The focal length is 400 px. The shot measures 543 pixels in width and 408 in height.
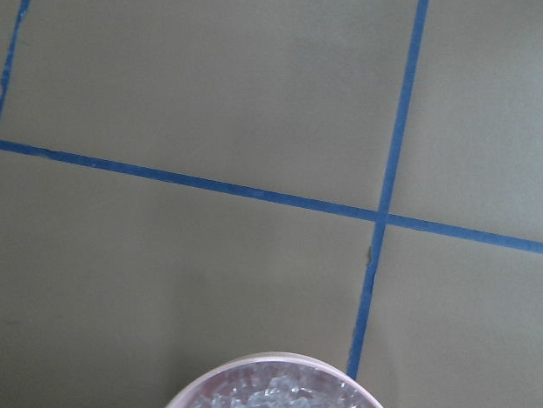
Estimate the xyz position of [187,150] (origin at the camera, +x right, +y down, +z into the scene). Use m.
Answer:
(-0.084, -0.054, 0.399)

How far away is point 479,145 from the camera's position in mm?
384

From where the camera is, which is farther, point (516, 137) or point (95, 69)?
point (95, 69)

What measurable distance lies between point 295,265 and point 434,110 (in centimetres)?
20.1

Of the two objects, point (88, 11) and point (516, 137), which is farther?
point (88, 11)

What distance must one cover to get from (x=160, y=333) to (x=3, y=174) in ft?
0.749

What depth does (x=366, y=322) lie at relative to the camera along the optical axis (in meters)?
0.380

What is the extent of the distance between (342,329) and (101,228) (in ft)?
0.839

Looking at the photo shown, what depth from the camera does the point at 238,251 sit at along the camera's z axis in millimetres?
391

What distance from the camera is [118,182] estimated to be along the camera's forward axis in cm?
40.1

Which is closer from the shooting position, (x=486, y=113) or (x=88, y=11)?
(x=486, y=113)

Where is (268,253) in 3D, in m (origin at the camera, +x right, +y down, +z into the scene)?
(-0.003, 0.048, 0.389)

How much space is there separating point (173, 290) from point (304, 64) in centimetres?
25.6

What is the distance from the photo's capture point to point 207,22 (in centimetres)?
40.6

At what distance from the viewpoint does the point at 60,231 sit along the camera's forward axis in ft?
1.316

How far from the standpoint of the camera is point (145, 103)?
1.327 ft

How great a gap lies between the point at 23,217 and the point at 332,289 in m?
0.316

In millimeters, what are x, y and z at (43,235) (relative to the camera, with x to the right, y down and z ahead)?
(-229, 31, 402)

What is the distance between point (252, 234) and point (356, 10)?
0.801 ft

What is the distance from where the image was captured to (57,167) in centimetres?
40.5

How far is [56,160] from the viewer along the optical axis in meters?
0.406
